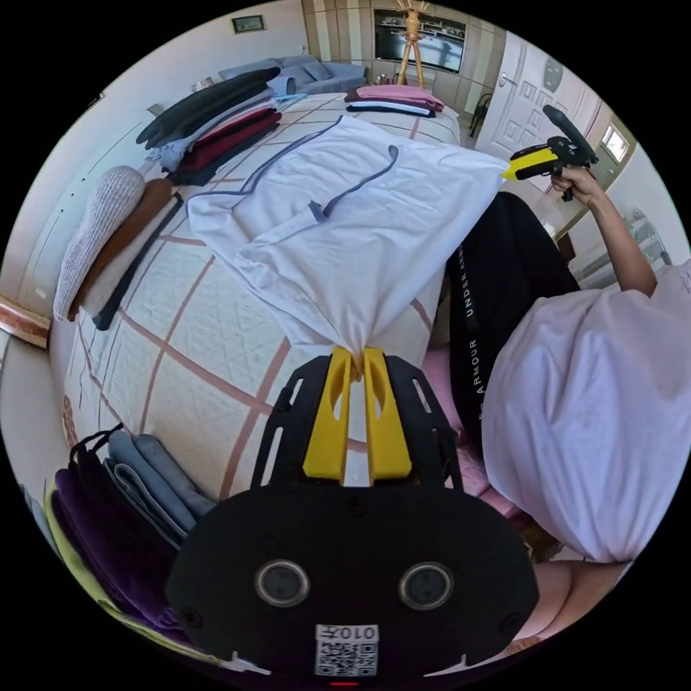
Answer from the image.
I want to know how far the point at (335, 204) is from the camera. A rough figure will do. 254 mm
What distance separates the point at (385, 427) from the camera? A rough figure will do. 76 mm
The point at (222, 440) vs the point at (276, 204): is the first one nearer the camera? yes
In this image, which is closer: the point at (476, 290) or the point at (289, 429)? the point at (289, 429)
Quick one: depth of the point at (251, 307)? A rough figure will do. 227 mm
